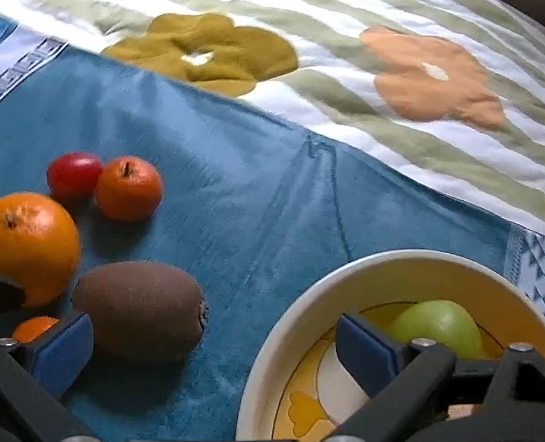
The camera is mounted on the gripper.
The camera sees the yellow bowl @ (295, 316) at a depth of 20.6 centimetres.
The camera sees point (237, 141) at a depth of 30.8 centimetres.
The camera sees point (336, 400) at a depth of 21.5 centimetres.
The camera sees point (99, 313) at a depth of 19.6 centimetres.
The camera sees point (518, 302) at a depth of 23.6 centimetres.
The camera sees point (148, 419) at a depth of 19.6 centimetres.
